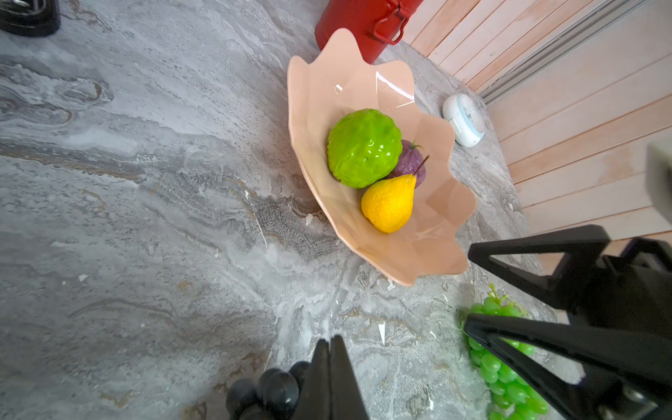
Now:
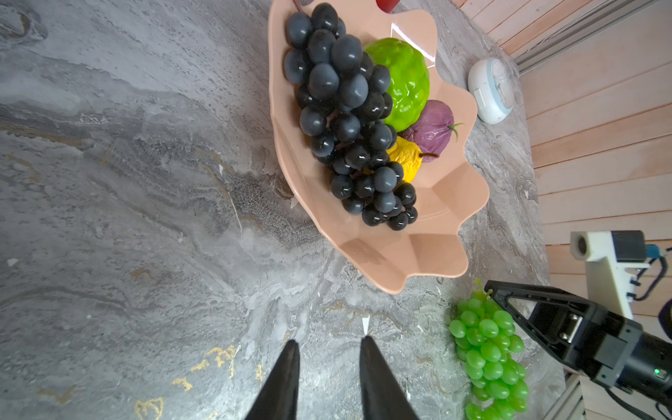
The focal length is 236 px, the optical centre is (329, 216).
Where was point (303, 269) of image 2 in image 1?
[321, 279]
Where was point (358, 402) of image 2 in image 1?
[384, 409]
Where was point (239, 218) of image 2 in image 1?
[264, 235]
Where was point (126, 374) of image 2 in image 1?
[174, 379]
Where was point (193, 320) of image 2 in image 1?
[230, 327]
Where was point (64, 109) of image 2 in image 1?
[125, 151]
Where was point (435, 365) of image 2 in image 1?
[452, 371]
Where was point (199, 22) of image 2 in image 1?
[225, 81]
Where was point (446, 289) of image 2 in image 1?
[452, 296]
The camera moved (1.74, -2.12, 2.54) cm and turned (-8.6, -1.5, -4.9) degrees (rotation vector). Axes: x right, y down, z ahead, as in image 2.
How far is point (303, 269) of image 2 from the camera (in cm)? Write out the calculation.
Match in image 1: (321, 279)
Lens distortion: small
With the camera's turn undone = (321, 279) rotated by (8.6, 1.5, 4.9) degrees = (324, 242)
Parallax in y = 242 - 269 = -27 px
Pixels from centre = 242 - 216 = 26 px
Depth = (focal length × move down - pixels from centre × move ahead) / parallax = (236 × (-2.12) - 26 × 2.54) / (-27) = (-500.32 - 66.04) / (-27) = -566.36 / (-27) = 21.0 cm
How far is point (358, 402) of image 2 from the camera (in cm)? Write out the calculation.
Match in image 1: (384, 409)
Lens distortion: small, but non-square pixels can throw off triangulation
Estimated depth ≈ 21.5 cm
